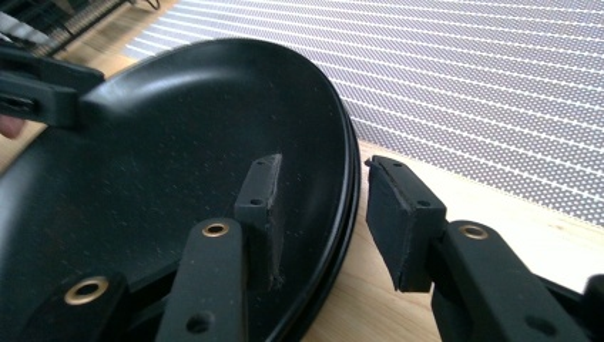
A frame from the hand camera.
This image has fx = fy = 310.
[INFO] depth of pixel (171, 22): 34.5 centimeters
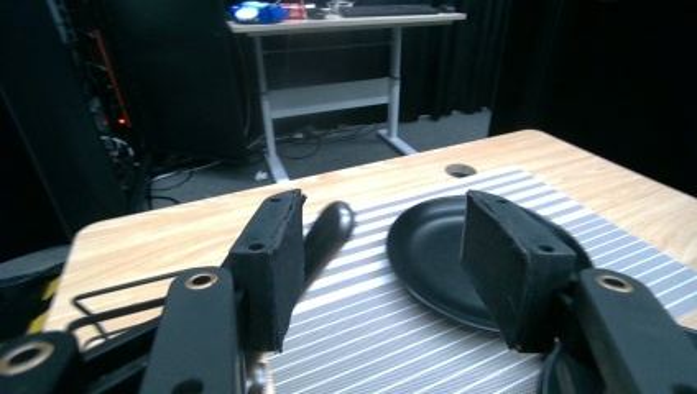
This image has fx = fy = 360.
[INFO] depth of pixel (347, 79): 202.2 centimeters
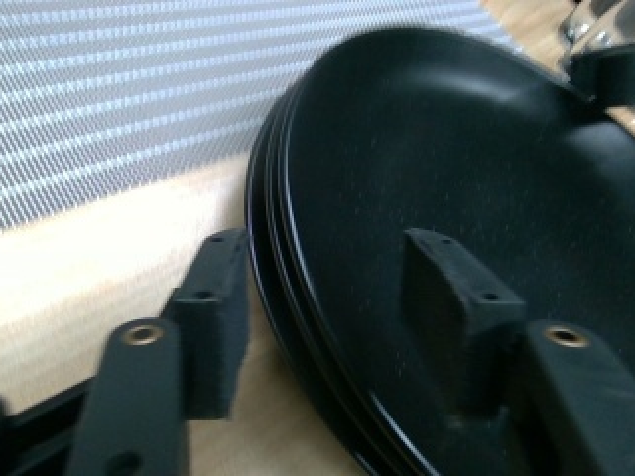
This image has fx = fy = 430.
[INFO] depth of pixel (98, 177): 14.6 centimeters
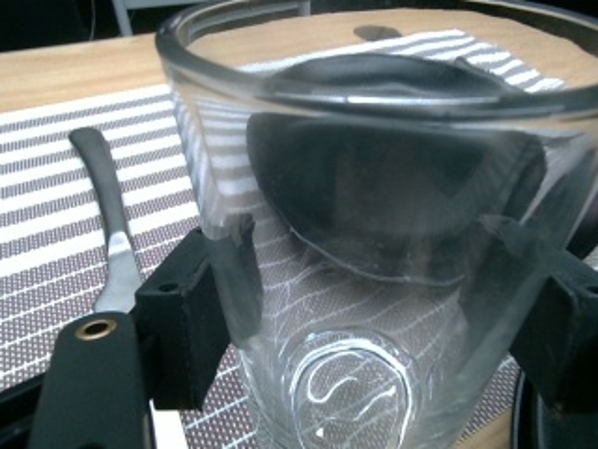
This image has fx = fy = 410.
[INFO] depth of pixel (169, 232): 20.7 centimeters
